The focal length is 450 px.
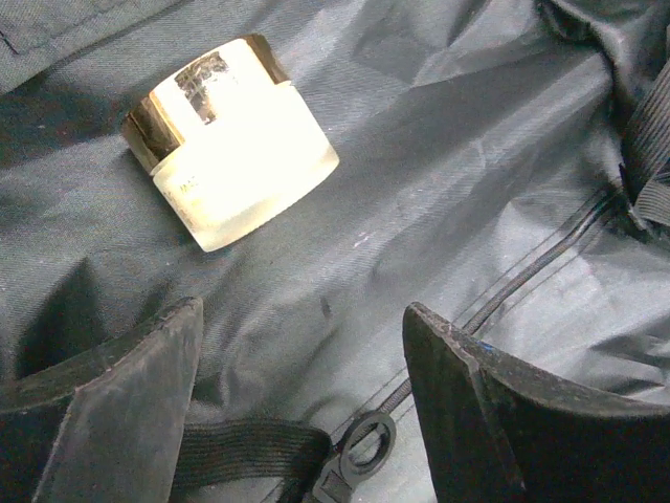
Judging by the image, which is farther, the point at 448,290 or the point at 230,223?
the point at 448,290

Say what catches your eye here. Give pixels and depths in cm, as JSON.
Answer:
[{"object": "frosted jar", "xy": [232, 147], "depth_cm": 12.2}, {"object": "luggage", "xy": [500, 137], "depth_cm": 20.3}]

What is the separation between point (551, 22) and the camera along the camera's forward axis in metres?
0.231

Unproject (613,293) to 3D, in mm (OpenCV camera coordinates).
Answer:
(135, 21, 226)

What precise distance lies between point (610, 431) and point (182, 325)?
0.105 m

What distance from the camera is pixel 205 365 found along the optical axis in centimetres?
15.6

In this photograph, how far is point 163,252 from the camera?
158 mm

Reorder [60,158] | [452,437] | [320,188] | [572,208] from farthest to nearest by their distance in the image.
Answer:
[572,208], [320,188], [60,158], [452,437]

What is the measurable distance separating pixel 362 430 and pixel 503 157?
0.131m

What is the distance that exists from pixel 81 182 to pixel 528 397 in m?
0.149

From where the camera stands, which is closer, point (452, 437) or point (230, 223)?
point (452, 437)

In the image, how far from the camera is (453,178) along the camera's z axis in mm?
193

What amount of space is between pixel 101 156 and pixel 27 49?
4.2 centimetres

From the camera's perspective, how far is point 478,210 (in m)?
0.205

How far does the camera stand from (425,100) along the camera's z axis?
0.204 metres

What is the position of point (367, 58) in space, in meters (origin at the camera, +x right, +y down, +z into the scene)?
(0.014, -0.082, 0.195)

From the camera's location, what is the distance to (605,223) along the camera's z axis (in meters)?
0.232

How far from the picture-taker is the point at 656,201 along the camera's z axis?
9.04 inches
